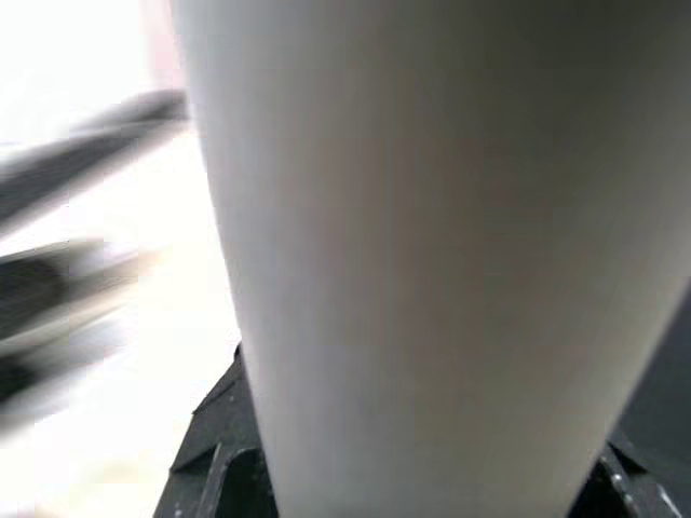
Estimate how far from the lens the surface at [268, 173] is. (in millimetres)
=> 44
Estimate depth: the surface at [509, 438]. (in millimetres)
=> 53
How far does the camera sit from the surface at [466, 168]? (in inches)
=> 1.5
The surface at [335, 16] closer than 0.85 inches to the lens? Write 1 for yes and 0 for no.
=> 0
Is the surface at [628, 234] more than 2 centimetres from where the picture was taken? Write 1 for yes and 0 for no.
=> 1
